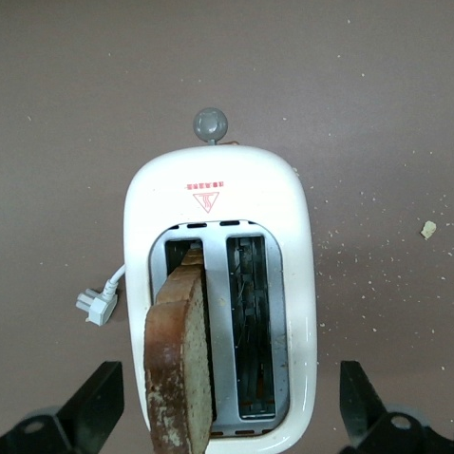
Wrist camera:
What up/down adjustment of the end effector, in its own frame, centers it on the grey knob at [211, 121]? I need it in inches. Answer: 5.1 up
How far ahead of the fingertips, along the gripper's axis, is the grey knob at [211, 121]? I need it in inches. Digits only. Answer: 4.0
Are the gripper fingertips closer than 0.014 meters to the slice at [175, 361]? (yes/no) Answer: No
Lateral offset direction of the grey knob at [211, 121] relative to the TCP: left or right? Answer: left
